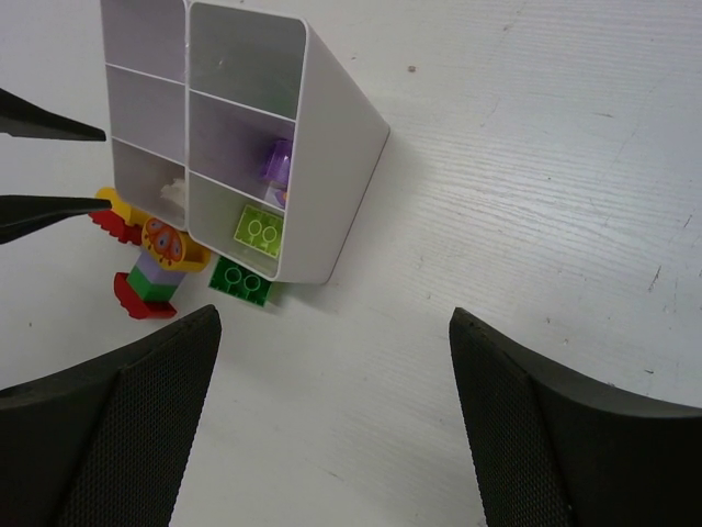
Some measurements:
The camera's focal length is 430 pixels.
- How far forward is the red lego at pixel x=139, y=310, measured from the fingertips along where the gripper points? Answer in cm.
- 14.1 centimeters from the fingertips.
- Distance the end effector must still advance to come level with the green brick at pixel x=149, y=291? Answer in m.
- 0.155 meters along the approach axis.
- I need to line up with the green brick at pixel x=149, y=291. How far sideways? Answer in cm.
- About 18.4 centimeters to the left, I think.
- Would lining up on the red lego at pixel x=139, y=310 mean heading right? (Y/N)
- N.
